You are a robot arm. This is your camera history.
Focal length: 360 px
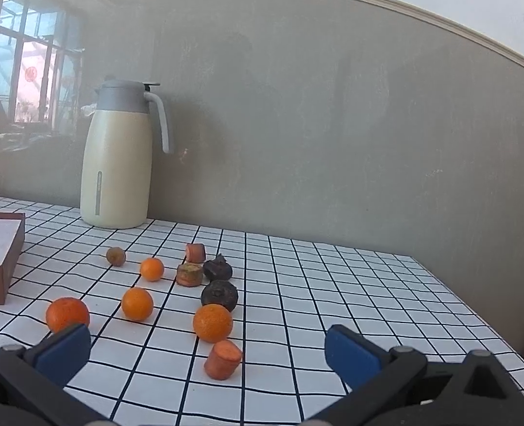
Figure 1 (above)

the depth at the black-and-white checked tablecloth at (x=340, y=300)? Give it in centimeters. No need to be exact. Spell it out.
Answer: forty-nine centimetres
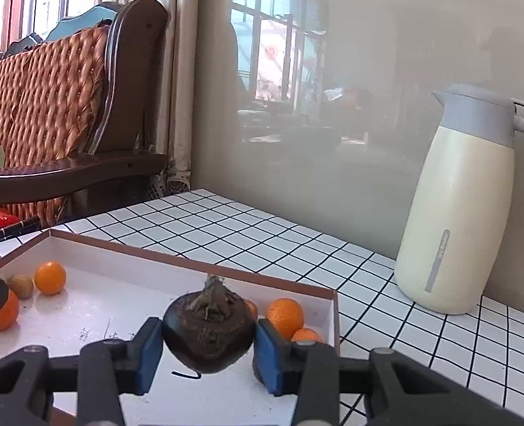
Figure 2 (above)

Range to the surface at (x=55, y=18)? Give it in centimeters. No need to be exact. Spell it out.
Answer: one hundred twenty-seven centimetres
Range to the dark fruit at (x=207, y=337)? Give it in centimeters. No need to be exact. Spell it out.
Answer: thirteen centimetres
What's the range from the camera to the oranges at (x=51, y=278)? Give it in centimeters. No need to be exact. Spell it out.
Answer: thirty-two centimetres
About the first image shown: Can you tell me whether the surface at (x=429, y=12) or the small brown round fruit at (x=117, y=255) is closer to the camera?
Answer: the small brown round fruit at (x=117, y=255)
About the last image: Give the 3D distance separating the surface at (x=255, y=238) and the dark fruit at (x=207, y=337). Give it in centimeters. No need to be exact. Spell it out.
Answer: forty-two centimetres
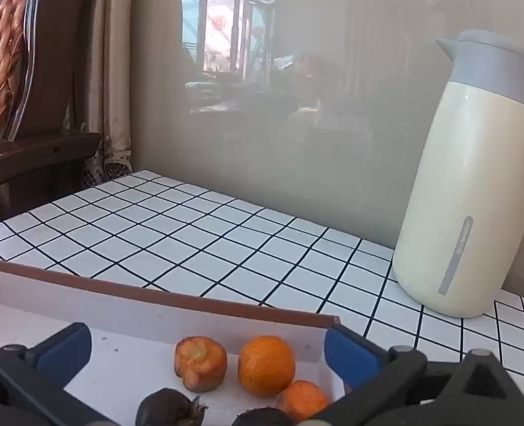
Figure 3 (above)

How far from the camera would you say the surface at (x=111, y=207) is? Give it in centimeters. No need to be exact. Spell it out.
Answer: forty-five centimetres
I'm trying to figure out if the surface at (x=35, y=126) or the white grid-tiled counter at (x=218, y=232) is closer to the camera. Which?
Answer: the white grid-tiled counter at (x=218, y=232)
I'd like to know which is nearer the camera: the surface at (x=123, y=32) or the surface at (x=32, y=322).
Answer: the surface at (x=32, y=322)
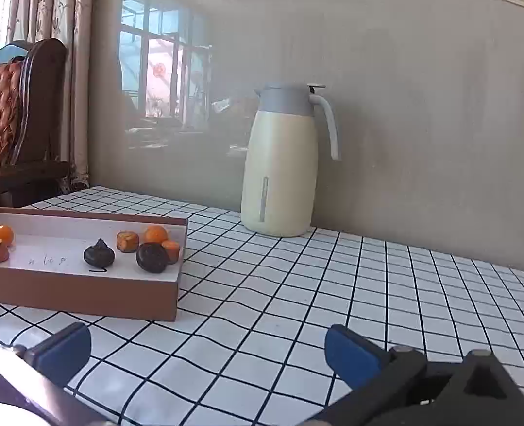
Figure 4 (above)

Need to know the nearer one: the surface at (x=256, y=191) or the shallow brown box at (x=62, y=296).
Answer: the shallow brown box at (x=62, y=296)
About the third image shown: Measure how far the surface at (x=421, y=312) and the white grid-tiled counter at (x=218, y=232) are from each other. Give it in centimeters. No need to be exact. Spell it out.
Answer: twenty-five centimetres
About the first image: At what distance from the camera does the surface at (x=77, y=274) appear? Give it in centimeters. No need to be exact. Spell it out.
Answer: forty-two centimetres
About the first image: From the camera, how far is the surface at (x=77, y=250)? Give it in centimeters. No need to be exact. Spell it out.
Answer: fifty centimetres
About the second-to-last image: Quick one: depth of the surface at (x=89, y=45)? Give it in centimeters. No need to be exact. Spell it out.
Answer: fifty-four centimetres
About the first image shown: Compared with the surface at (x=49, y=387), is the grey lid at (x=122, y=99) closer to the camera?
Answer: no
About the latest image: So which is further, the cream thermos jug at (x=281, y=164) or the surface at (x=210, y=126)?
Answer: the surface at (x=210, y=126)
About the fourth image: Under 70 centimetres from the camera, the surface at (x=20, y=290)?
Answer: yes
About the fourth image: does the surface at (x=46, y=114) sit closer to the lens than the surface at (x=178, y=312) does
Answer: no
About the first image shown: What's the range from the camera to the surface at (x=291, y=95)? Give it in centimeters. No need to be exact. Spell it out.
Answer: seventy-three centimetres
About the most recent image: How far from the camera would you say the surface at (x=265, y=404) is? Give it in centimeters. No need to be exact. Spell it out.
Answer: twenty-six centimetres
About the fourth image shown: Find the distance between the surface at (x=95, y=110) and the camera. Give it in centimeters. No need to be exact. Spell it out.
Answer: eighty-eight centimetres
